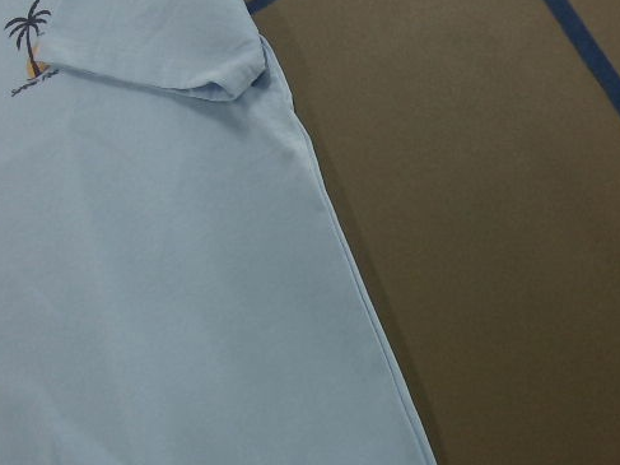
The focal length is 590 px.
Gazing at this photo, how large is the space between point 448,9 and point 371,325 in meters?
0.18

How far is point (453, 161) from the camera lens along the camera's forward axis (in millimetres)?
299

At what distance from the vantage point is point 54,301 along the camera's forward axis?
36.4 centimetres

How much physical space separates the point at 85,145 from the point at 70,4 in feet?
0.37

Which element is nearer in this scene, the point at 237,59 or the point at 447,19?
the point at 447,19

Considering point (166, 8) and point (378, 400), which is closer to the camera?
point (378, 400)

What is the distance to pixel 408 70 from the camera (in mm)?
321

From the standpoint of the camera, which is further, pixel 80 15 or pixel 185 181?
pixel 80 15

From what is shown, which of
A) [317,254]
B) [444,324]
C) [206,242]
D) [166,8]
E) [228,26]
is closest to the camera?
[444,324]

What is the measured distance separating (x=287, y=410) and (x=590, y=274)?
16.1 cm

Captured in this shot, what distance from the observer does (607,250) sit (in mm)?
262

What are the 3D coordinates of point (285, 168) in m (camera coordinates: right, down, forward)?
(-0.013, -0.035, 0.331)

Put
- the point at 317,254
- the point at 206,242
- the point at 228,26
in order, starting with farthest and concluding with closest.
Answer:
1. the point at 228,26
2. the point at 206,242
3. the point at 317,254

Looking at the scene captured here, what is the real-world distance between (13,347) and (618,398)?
1.100ft

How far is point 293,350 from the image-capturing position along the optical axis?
0.30m

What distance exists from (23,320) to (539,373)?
0.30 meters

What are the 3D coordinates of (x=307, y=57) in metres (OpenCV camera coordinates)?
(-0.001, -0.102, 0.347)

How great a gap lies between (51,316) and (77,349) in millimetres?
29

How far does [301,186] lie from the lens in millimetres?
325

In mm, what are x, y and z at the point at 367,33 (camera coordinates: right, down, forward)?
(33, -113, 336)

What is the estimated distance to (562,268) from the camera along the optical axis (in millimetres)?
267

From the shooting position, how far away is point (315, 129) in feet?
1.09

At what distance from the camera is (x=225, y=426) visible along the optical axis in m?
0.31
